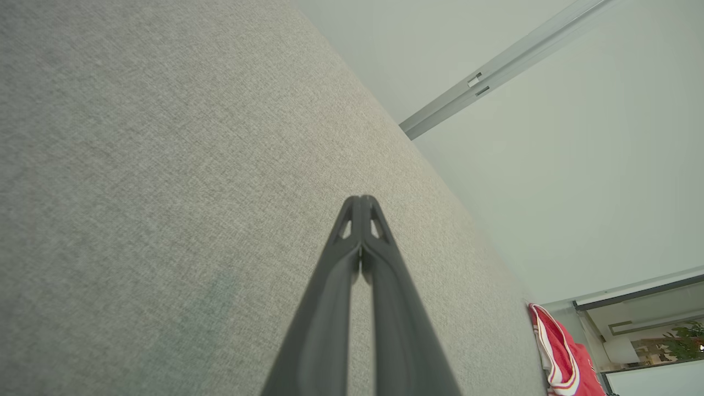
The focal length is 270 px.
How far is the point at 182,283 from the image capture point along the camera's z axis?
123mm

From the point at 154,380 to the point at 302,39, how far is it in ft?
1.031

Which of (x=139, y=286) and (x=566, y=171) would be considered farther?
(x=566, y=171)

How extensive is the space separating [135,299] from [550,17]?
0.709 metres

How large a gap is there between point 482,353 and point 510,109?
1.829 feet

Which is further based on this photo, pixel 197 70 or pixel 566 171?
pixel 566 171

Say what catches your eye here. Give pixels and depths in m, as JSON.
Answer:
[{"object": "garment", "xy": [560, 357], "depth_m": 0.425}]

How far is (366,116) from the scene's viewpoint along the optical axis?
0.329 meters

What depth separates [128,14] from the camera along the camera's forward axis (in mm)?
155

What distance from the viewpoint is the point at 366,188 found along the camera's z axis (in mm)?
255

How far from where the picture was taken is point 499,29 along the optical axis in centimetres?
51.8

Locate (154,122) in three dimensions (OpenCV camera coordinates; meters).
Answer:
(-0.106, -0.037, 0.141)

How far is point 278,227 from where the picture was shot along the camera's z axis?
0.556 ft

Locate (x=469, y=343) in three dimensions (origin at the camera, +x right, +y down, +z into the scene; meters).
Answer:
(0.122, 0.157, 0.275)

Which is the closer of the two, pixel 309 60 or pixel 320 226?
pixel 320 226

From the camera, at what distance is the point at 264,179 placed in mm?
177

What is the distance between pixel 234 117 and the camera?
0.179 metres

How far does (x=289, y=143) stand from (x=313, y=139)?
0.030 metres
